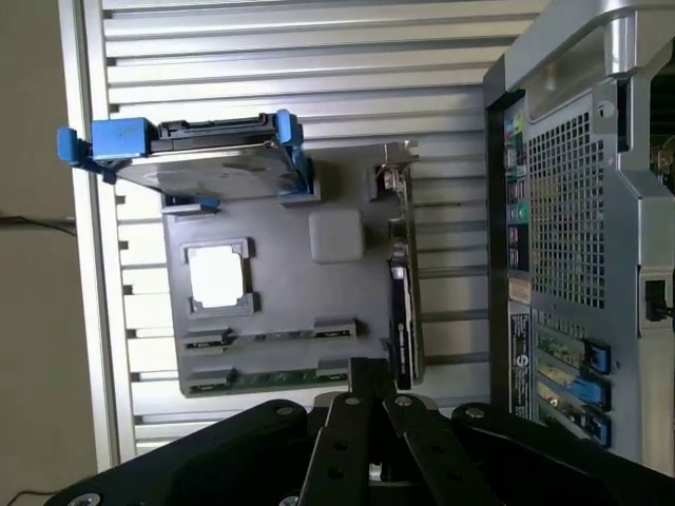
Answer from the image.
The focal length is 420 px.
**Question:** how far away is the ram at column 276, row 376 from the camera in this shot
(in centimetres) Round it. Spell it out.
**Answer:** thirty-six centimetres

**Question:** is the spot at pixel column 560, row 396 more distant from the lens than the tray at column 285, row 291
Write 1 for yes and 0 for no.
**Answer:** 0

**Question:** farther from camera: the spot at pixel column 545, row 143 than the spot at pixel column 339, row 253? Write 1 for yes and 0 for no.
**Answer:** 1

**Question:** The spot at pixel column 263, row 265 vs the spot at pixel column 40, row 49, which is nearer the lens?
**Answer:** the spot at pixel column 263, row 265

**Question:** The spot at pixel column 505, row 19 — depth (centimetres)? Round it. Spell it out.
**Answer:** thirty-six centimetres

**Question:** How far apart, point to point, are the ram at column 276, row 376 and the spot at pixel column 263, row 265 (centimetres)? Round it. Spell it out.
**Answer:** ten centimetres

